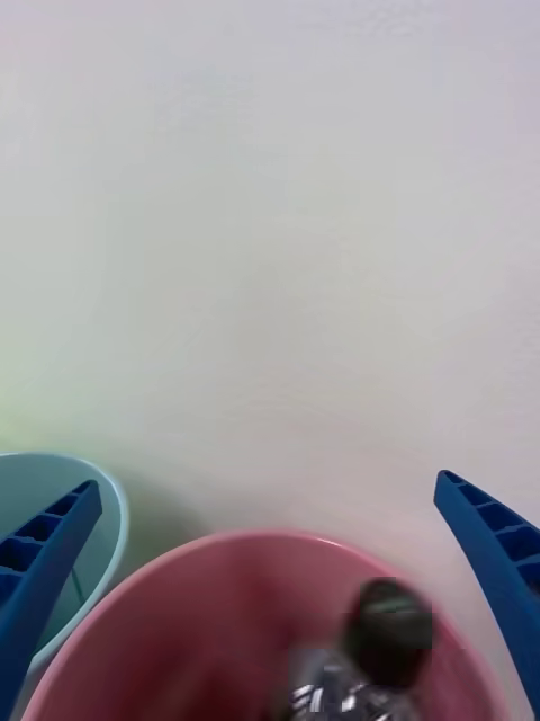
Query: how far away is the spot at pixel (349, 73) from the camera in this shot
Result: about 20.1 centimeters
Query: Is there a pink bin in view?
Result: yep
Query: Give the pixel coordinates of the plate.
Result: can't see any plate
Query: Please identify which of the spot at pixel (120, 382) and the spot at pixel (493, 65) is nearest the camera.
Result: the spot at pixel (493, 65)
